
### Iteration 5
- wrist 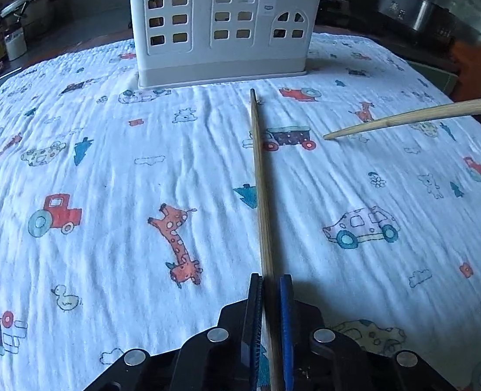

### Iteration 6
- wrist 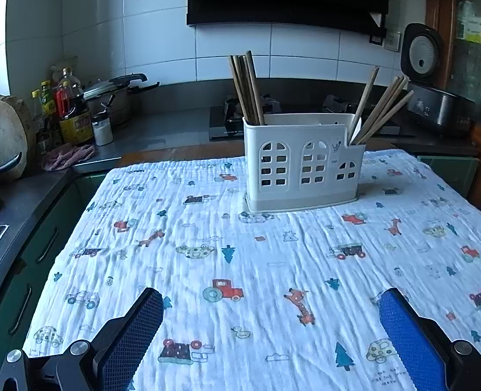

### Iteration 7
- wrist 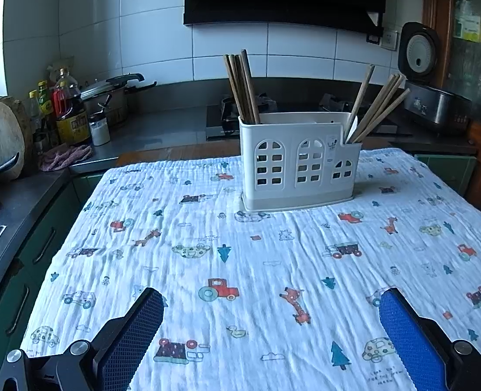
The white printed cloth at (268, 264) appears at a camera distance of 12.8 inches.
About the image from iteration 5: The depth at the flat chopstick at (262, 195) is 6.2 inches.
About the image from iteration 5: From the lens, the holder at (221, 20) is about 8.5 inches away.
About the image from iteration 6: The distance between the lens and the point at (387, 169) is 21.7 inches.
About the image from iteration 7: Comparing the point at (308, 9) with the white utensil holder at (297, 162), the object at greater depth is the point at (308, 9).
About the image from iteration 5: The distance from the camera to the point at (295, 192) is 6.4 inches.
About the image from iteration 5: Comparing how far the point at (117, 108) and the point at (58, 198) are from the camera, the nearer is the point at (58, 198).
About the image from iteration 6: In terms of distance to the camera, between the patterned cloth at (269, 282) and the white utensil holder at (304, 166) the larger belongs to the white utensil holder.
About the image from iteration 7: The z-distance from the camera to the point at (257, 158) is 15.1 inches.
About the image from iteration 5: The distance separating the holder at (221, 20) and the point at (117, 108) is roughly 5.0 inches.
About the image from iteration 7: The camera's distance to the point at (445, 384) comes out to 1.7 inches.
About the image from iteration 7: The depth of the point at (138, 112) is 44.4 inches.
